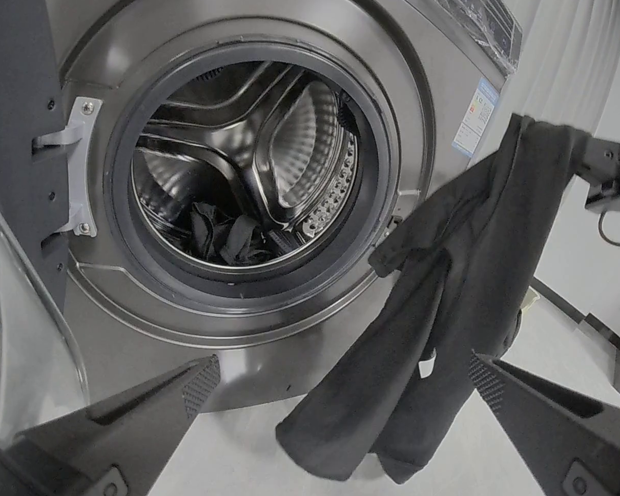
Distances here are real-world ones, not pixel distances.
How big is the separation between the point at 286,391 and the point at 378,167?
483mm

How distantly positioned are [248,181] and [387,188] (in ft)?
1.054

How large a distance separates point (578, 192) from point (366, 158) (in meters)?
2.461

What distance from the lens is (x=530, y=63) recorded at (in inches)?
29.28

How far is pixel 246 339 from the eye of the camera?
0.393 meters

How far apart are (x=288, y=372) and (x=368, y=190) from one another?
36.6 centimetres

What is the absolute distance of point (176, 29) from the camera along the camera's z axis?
162mm

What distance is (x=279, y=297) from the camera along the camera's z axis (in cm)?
37.3

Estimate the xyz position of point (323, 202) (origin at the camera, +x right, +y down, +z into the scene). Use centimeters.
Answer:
(3.1, -10.8, 62.2)

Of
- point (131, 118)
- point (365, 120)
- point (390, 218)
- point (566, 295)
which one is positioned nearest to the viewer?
point (131, 118)

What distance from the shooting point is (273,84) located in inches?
17.89

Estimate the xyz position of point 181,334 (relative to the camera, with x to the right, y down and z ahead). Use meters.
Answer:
(-0.176, 0.118, 0.341)

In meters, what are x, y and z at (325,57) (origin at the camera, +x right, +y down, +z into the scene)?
(0.010, -0.177, 0.211)

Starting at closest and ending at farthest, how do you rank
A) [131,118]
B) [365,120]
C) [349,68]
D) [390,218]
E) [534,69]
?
1. [131,118]
2. [349,68]
3. [365,120]
4. [390,218]
5. [534,69]

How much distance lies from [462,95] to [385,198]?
177 millimetres

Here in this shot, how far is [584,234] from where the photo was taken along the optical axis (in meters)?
1.472

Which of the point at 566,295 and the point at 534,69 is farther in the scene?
the point at 566,295

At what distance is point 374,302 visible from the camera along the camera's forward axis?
464 millimetres

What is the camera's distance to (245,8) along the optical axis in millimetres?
169

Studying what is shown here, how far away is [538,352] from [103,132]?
5.530 ft

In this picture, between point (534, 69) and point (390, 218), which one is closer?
point (390, 218)

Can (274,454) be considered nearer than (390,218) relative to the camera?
No

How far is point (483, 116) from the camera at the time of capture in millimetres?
315
